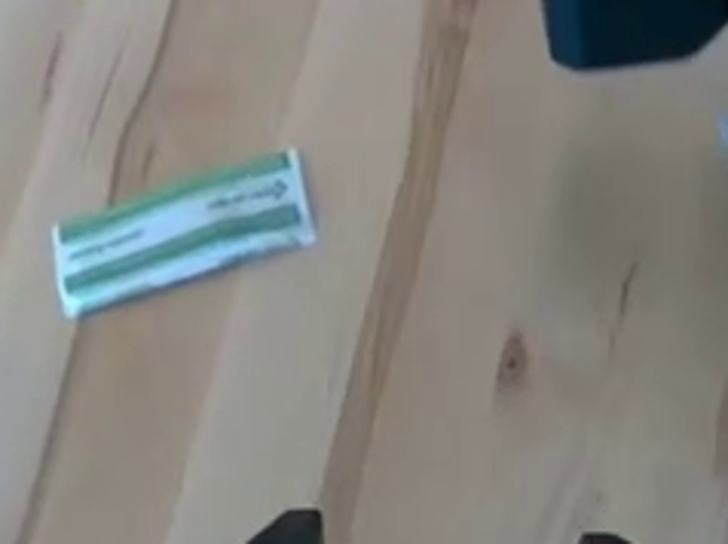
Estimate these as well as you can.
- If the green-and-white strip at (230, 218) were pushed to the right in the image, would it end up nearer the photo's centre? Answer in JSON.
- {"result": "yes"}
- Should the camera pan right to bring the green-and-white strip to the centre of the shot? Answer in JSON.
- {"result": "no"}
